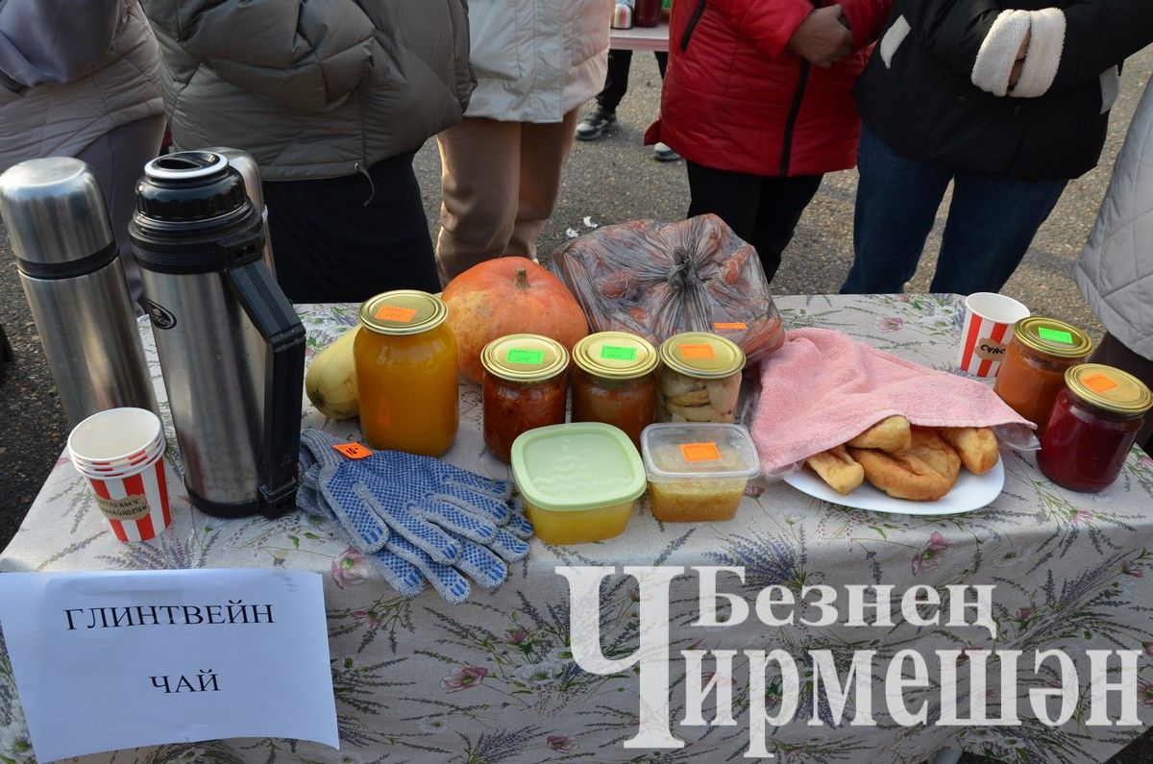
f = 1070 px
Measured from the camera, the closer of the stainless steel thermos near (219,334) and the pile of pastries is the stainless steel thermos.
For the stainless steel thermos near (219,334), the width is 4.8 in.
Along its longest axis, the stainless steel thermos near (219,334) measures 12.2 in.
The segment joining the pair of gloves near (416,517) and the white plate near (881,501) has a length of 17.6 in.
